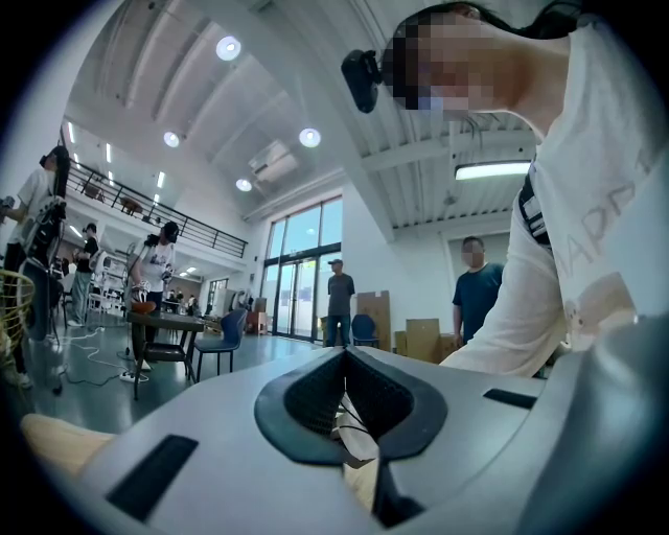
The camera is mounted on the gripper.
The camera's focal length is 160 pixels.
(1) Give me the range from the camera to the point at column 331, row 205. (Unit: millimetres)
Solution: Its depth is about 4871 mm.
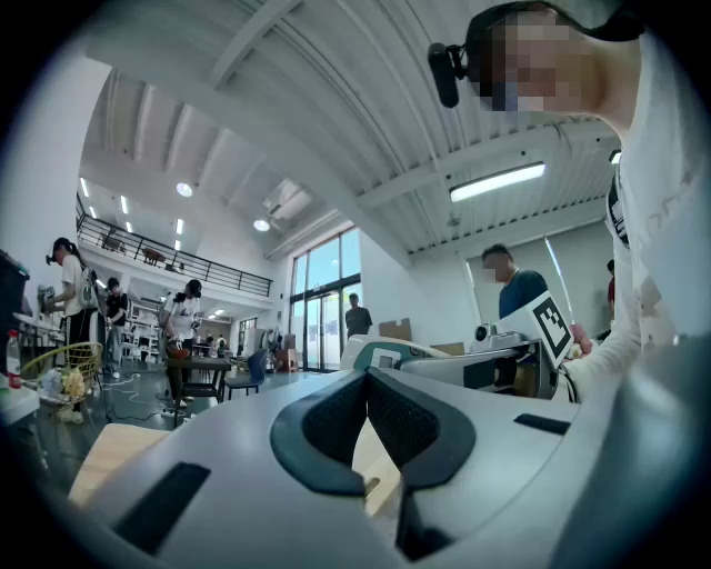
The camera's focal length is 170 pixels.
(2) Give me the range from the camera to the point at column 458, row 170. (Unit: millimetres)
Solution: Its depth is about 1637 mm.
